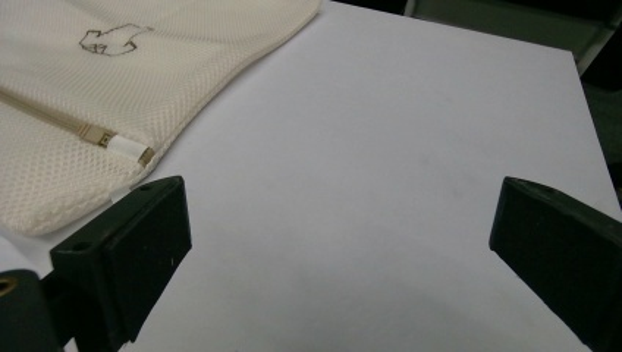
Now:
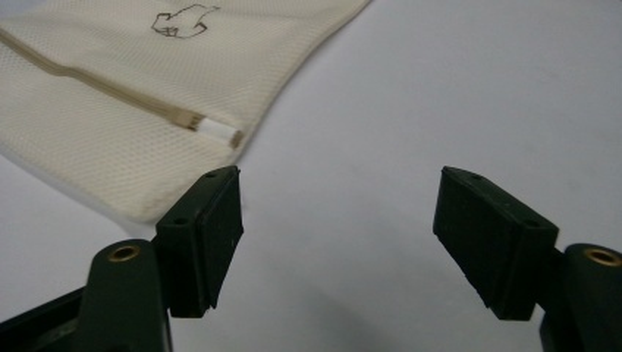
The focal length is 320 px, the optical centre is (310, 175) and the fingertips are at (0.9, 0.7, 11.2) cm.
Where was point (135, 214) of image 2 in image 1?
[25, 228]
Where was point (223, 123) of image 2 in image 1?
[134, 141]
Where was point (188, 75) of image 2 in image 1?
[110, 93]
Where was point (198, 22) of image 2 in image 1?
[129, 41]
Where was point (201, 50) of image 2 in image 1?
[126, 68]
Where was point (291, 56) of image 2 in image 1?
[215, 78]
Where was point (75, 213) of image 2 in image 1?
out of view
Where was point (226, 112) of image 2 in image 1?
[139, 129]
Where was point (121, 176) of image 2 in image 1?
[17, 191]
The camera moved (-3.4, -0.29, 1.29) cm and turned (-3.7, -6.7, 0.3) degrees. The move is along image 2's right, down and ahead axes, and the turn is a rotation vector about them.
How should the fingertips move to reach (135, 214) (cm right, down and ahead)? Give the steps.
Match in image 1: (25, 228)
Lens distortion: small
Corrected for the turn = (25, 228) rotated by (3.7, 6.7, -0.3) degrees = (88, 204)
Parallax in x = 88 - 135 = -47 px
Pixels from centre = 88 - 310 = -222 px
Depth = (focal length * move right - pixels from centre * move ahead) / parallax = (320 * (-3.4) - (-222) * 1.29) / (-47) = (-1088 - (-286.38)) / (-47) = -801.62 / (-47) = 17.1 cm
Right of the camera = (x - centre x) * depth / focal length = (135 - 310) * 17.1 / 320 = -9.4 cm
Down from the camera = (y - centre y) * depth / focal length = (214 - 175) * 17.1 / 320 = 2.1 cm
Offset = (right, down, depth) - fingertips = (-9.4, 2.1, 17.1) - (0.9, 0.7, 11.2) = (-10.3, 1.4, 5.9) cm
Between the fingers? no
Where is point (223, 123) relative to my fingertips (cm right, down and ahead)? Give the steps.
Match in image 1: (134, 141)
Lens distortion: small
Corrected for the turn = (134, 141) rotated by (3.7, 6.7, -0.3) degrees = (179, 123)
Parallax in x = 179 - 223 = -44 px
Pixels from centre = 179 - 310 = -131 px
Depth = (focal length * move right - pixels from centre * move ahead) / parallax = (320 * (-3.4) - (-131) * 1.29) / (-44) = (-1088 - (-168.99)) / (-44) = -919.01 / (-44) = 20.9 cm
Right of the camera = (x - centre x) * depth / focal length = (223 - 310) * 20.9 / 320 = -5.7 cm
Down from the camera = (y - centre y) * depth / focal length = (123 - 175) * 20.9 / 320 = -3.4 cm
Offset = (right, down, depth) - fingertips = (-5.7, -3.4, 20.9) - (0.9, 0.7, 11.2) = (-6.6, -4.1, 9.7) cm
Between the fingers? no
